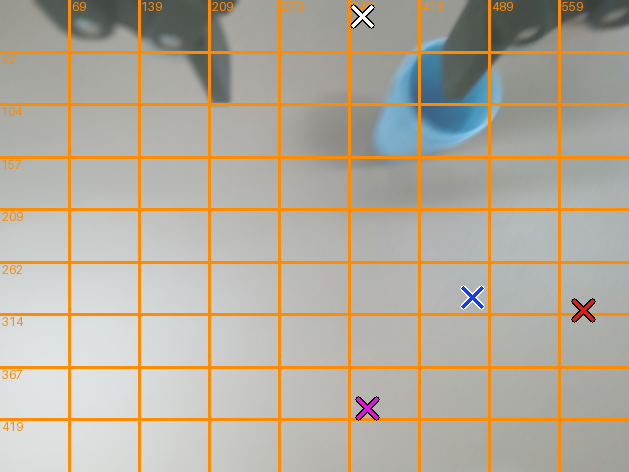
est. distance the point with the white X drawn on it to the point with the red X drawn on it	42.5 cm.
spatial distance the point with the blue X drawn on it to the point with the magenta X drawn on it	16.7 cm.
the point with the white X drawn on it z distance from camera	44.7 cm.
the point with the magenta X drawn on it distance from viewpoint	41.1 cm.
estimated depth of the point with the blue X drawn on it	43.4 cm.
